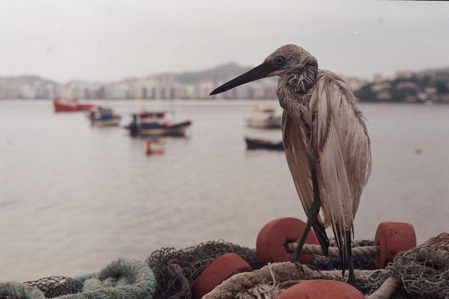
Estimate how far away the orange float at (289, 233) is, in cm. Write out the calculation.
Opposite edges: (255, 243), (318, 243)
Physical span ≈ 37.9 cm
Span in pixels = 318 − 255 = 63 px
Focal length ≈ 490 px
Depth = focal length × physical span / span in pixels = 490 × 37.9 / 63 = 294.8 cm
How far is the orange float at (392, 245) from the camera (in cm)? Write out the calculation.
Opposite edges: (384, 221), (384, 268)
Physical span ≈ 26.8 cm
Span in pixels = 268 − 221 = 47 px
Depth = focal length × physical span / span in pixels = 490 × 26.8 / 47 = 279.4 cm
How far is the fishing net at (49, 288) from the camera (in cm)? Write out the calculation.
Opposite edges: (23, 282), (82, 286)
Physical span ≈ 35.4 cm
Span in pixels = √((82 − 23)² + (286 − 282)²) = 59 px
Depth = focal length × physical span / span in pixels = 490 × 35.4 / 59 = 294.0 cm
